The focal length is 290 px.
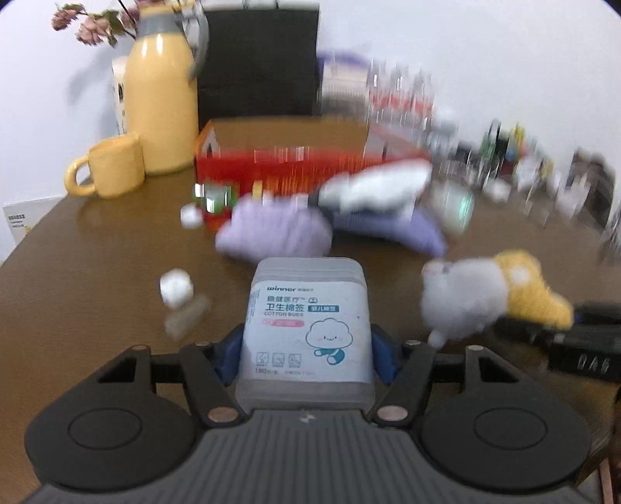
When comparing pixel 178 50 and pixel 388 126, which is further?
pixel 388 126

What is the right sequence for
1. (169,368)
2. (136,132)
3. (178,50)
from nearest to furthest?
(169,368) < (178,50) < (136,132)

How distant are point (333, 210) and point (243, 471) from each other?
0.843 ft

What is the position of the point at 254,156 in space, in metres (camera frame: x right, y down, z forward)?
(-0.067, -0.124, 0.332)

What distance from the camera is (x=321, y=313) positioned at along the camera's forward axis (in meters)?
0.124

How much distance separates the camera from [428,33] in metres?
0.526

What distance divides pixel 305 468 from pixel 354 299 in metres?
0.090

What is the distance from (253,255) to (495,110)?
0.850 meters

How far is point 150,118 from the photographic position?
380mm

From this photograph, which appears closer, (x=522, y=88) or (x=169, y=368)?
(x=169, y=368)

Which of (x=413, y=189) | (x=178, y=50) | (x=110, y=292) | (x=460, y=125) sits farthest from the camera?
(x=460, y=125)

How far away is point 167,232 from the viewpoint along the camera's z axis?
0.976 ft

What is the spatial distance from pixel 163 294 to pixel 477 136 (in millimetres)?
881

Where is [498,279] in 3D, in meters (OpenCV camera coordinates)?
(0.133, 0.015, 0.174)

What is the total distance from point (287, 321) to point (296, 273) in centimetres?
2.8

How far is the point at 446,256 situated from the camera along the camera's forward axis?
303 millimetres

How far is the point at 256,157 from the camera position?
0.333 m

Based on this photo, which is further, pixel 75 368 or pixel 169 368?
pixel 75 368

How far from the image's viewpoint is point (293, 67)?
0.494m

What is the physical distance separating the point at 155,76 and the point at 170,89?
3.7 cm

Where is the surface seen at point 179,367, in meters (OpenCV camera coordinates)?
(-0.044, 0.036, 0.085)

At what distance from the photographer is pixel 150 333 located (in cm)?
19.2

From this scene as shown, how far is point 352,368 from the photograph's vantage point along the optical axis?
10.7cm
